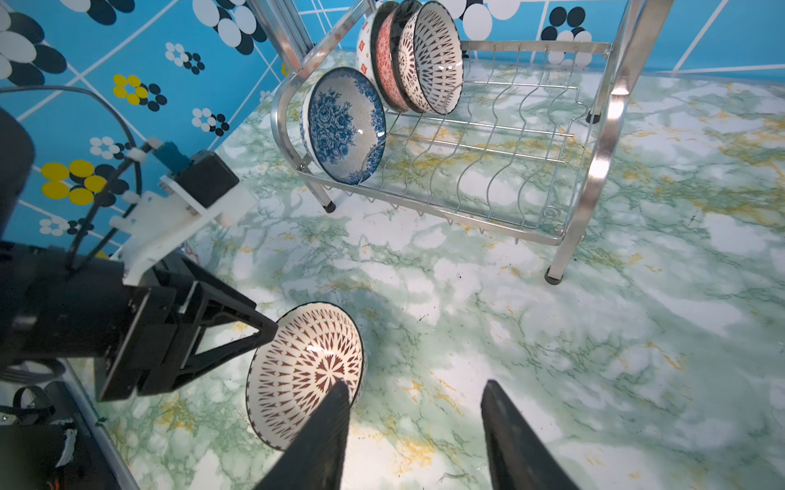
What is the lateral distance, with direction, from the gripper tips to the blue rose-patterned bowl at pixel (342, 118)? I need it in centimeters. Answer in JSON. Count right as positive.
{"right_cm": -8.8}

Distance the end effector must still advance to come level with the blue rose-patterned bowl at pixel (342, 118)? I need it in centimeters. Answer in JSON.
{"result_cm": 32.0}

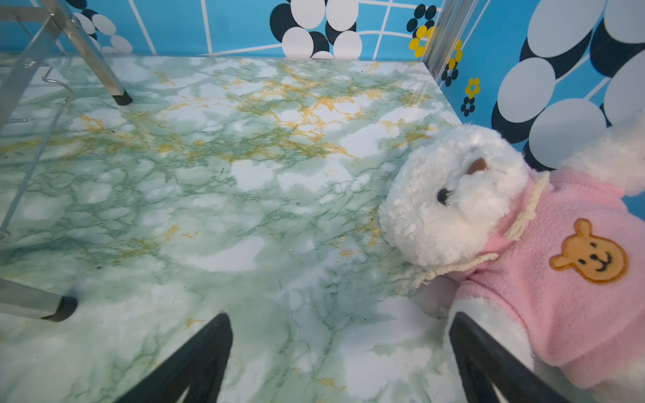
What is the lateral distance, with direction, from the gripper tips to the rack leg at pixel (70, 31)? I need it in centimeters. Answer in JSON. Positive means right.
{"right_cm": -25.0}

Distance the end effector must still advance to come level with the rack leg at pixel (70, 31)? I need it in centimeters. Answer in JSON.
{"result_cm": 18.8}

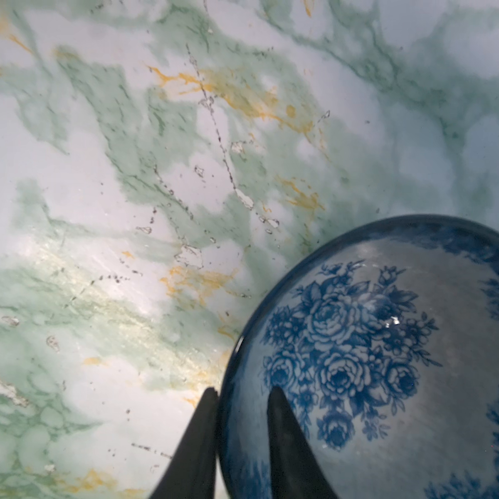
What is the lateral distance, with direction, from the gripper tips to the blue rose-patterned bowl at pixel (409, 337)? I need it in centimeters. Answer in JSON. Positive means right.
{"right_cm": 8.0}

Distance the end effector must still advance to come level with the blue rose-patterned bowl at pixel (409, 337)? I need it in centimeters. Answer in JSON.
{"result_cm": 3.6}

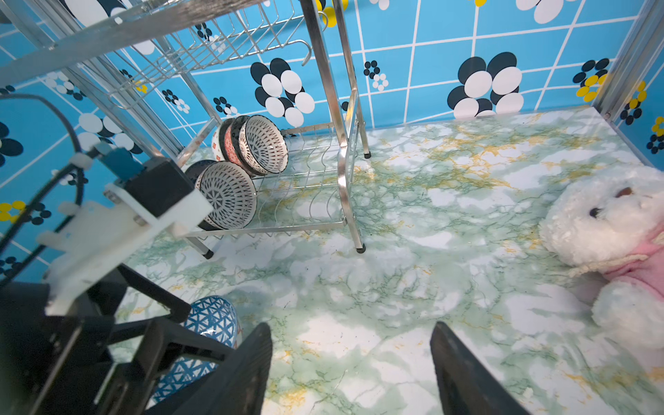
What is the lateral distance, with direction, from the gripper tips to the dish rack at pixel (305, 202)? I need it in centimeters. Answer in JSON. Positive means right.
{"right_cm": -8.6}

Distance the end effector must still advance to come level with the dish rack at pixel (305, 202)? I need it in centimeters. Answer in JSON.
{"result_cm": 37.6}

